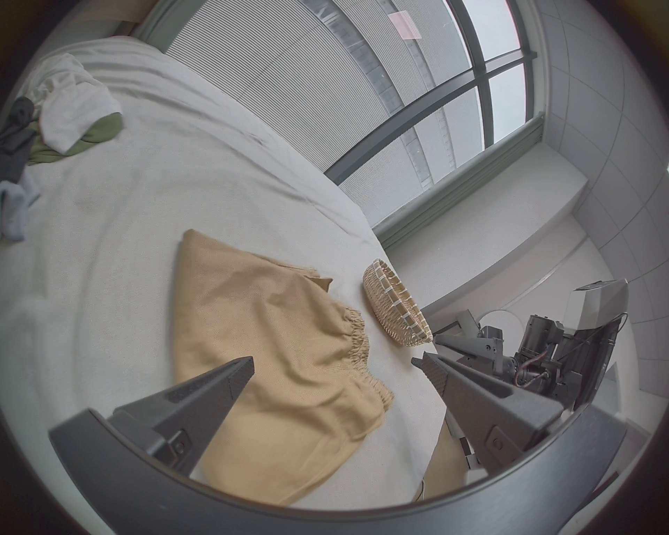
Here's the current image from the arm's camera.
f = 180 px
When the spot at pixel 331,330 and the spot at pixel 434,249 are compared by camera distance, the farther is the spot at pixel 434,249.
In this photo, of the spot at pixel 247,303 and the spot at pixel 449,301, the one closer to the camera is the spot at pixel 247,303.
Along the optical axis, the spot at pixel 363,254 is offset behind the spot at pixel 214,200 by 18.1 inches.
